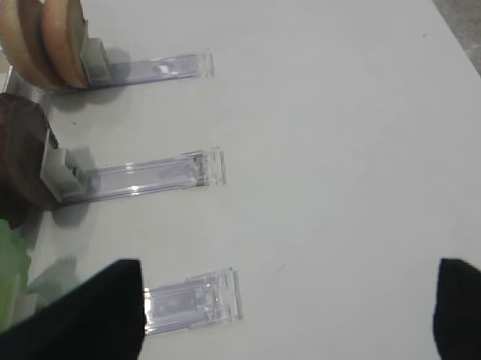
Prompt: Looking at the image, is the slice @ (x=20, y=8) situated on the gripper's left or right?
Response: left

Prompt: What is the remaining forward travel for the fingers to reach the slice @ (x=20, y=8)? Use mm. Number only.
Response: 291

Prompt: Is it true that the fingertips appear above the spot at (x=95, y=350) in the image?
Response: yes

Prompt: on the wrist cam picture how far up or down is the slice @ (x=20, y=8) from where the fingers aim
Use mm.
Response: 69 up

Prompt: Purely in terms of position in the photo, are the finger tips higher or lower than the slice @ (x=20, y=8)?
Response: lower

